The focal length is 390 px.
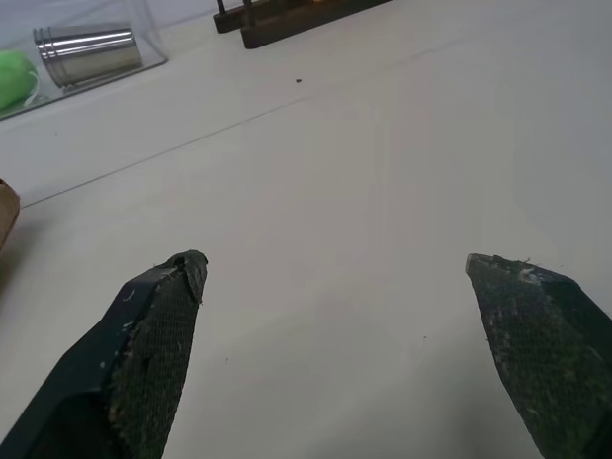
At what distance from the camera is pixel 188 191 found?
231mm

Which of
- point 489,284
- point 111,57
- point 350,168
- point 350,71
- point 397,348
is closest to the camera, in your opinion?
point 489,284

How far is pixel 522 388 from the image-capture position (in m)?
0.076

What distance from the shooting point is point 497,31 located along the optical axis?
13.04 inches

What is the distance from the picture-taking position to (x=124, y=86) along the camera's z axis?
1.320 ft

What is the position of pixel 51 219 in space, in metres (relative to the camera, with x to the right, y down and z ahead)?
(-0.156, -0.006, 0.237)

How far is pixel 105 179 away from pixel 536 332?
265mm

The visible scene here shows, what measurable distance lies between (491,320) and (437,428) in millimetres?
34

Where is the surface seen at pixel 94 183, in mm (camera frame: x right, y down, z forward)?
(-142, -31, 259)

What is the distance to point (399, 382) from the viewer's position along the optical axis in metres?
0.113

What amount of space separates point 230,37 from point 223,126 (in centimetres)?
24.0

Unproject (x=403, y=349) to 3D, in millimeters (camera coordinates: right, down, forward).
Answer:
(30, 37, 120)

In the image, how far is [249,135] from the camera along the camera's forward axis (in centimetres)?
26.9

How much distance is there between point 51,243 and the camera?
218 mm

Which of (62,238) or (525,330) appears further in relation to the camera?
(62,238)

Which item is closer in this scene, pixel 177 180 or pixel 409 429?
pixel 409 429

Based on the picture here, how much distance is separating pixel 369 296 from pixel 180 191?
141mm

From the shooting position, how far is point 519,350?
0.253 feet

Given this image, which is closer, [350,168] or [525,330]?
[525,330]

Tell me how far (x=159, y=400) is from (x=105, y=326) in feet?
0.056

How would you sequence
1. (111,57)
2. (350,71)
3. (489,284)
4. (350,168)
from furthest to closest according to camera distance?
(111,57) → (350,71) → (350,168) → (489,284)

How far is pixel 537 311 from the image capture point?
0.239 ft

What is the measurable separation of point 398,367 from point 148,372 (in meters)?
0.076
